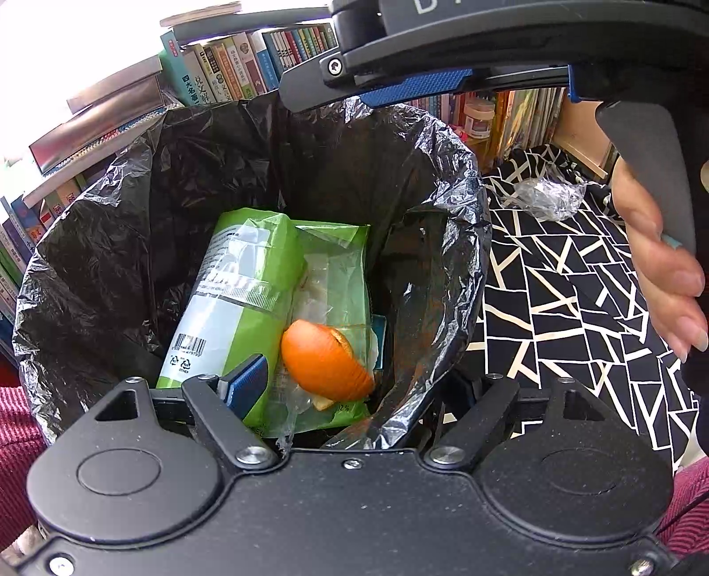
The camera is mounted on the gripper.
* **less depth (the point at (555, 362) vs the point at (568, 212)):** point at (555, 362)
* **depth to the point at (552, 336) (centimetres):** 35.4
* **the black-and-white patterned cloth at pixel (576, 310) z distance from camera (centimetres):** 37.6
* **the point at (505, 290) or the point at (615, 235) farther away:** point at (615, 235)
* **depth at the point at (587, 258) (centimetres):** 43.5
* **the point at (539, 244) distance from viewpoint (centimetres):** 44.4
